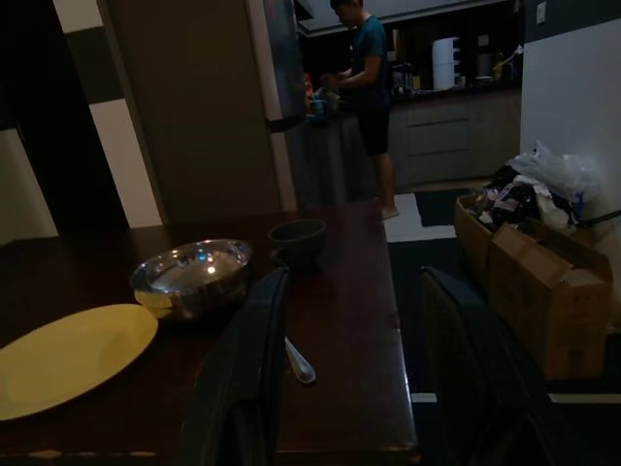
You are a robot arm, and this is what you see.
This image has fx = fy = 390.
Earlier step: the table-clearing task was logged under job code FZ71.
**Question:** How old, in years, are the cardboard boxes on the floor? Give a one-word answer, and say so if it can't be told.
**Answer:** Unknown

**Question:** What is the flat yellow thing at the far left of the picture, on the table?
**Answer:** A yellow plate

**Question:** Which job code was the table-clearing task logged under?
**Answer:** Job code FZ71

**Question:** Please tell me whether the surface at (237, 419) or the surface at (272, 17) is farther from the camera. Use a full sentence.
**Answer:** Between the surface at (237, 419) and the surface at (272, 17), the more distant from the lens is the surface at (272, 17).

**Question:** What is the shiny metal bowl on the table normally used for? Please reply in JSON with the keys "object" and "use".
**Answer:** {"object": "metal bowl", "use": "holding or mixing food"}

**Question:** Which one is closer up, the plate at (67, 355) or the surface at (605, 233)? Use a full sentence.
**Answer:** The plate at (67, 355) and the surface at (605, 233) differ in depth, and the closer of them is the plate at (67, 355).

